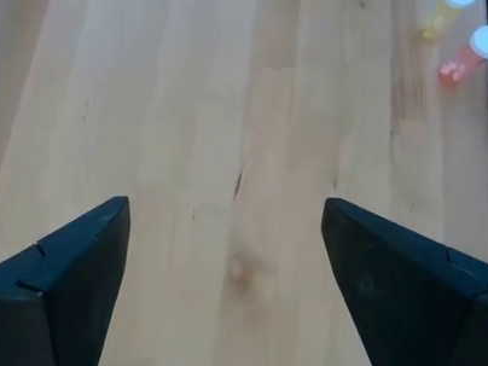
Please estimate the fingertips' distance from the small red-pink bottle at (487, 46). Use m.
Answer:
0.346 m
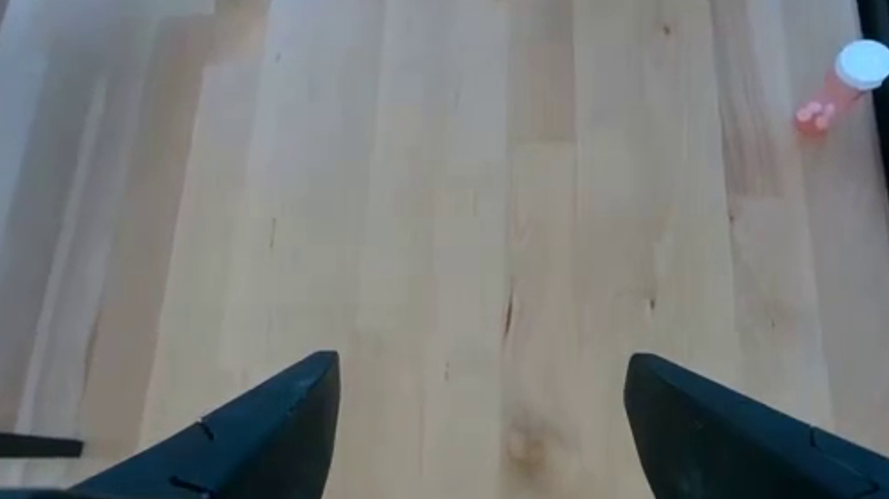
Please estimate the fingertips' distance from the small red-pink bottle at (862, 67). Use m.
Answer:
0.347 m
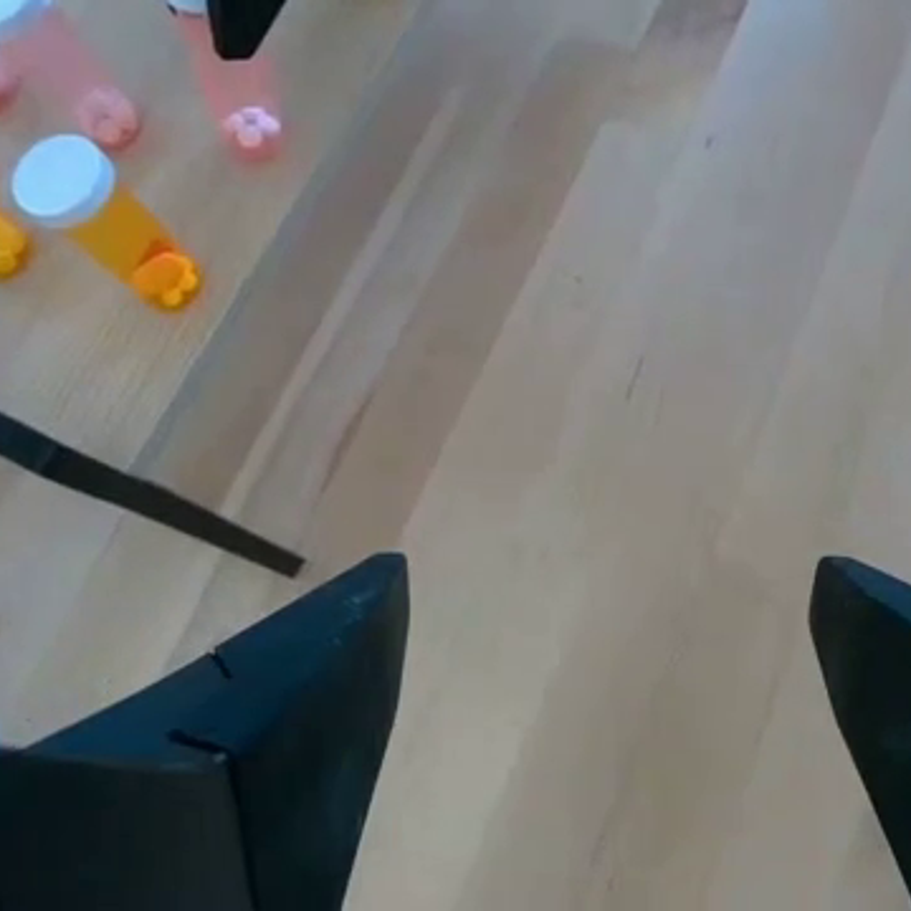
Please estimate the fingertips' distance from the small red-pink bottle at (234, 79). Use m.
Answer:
0.266 m
